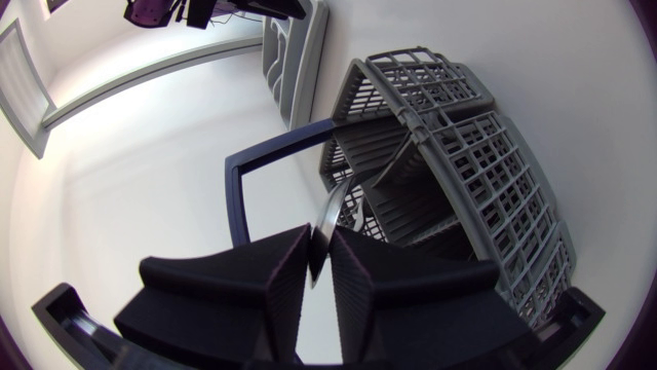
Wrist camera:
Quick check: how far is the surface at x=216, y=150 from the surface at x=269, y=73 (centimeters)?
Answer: It comes to 37.3 centimeters.
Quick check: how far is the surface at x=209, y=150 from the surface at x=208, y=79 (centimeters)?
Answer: It comes to 44.4 centimeters.
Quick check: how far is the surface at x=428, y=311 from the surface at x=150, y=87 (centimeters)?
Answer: It comes to 136.7 centimeters.
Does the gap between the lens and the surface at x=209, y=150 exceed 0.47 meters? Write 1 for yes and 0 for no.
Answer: 1
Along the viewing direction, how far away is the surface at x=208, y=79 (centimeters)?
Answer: Somewhere near 101.5 centimeters.
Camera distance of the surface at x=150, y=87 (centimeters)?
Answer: Maybe 94.6 centimeters.
